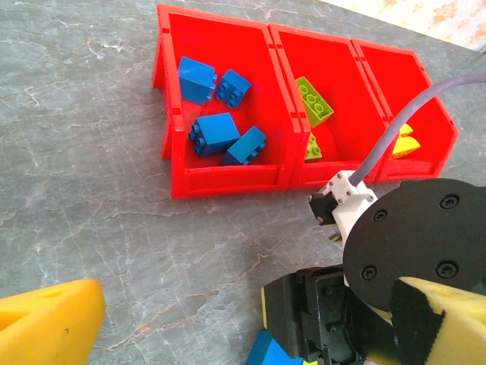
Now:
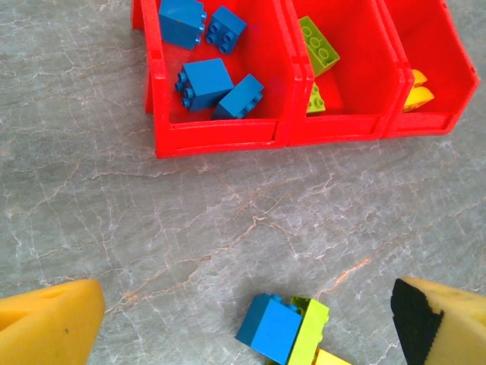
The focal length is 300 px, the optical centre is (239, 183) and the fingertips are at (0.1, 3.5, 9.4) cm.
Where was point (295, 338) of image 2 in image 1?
out of view
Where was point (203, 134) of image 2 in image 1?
[213, 177]
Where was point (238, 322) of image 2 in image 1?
[243, 357]
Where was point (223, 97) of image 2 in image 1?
[231, 146]
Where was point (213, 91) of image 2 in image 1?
[221, 140]
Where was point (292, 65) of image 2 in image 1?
[291, 119]
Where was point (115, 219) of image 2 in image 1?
[131, 254]
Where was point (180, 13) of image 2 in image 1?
[194, 75]
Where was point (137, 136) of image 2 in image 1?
[153, 179]
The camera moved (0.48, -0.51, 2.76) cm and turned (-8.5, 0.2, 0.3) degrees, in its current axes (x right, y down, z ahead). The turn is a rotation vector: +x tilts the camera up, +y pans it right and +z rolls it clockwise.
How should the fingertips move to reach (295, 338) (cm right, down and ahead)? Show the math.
Same point in image 1: out of view, so can't triangulate
Depth by eye ≈ 23.3 cm
Right of the camera ≈ 4.4 cm
Down from the camera ≈ 12.2 cm
From the fingertips = (right, down, depth) - fingertips = (4.4, 12.2, 23.3) - (0.1, 3.5, 9.4) = (4.3, 8.7, 13.9) cm
Would closing now pinch that exact spot? no
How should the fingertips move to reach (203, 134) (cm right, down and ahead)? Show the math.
Same point in image 1: (213, 177)
Lens distortion: small
With the camera's turn undone = (213, 177) rotated by (8.5, -0.2, -0.3) degrees = (211, 132)
Disparity in x = 211 - 203 = 8 px, too small to triangulate
Depth by eye ≈ 24.0 cm
Right of the camera = (x - centre x) · depth / focal length = (203 - 239) · 24.0 / 300 = -2.9 cm
Down from the camera = (y - centre y) · depth / focal length = (134 - 183) · 24.0 / 300 = -3.9 cm
From the fingertips = (right, down, depth) - fingertips = (-2.9, -3.9, 24.0) - (0.1, 3.5, 9.4) = (-3.0, -7.4, 14.6) cm
Would closing now pinch that exact spot? no
